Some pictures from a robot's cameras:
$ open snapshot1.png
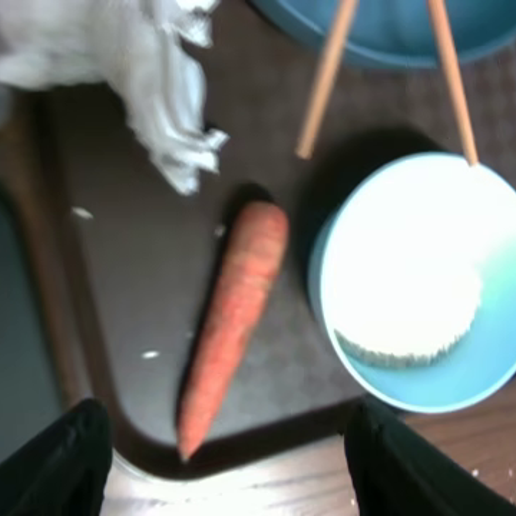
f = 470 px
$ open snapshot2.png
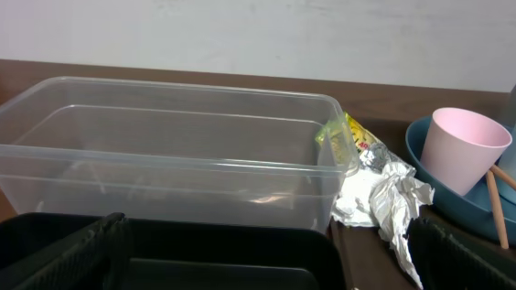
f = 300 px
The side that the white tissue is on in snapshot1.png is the left.
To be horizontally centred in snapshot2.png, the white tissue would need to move left.
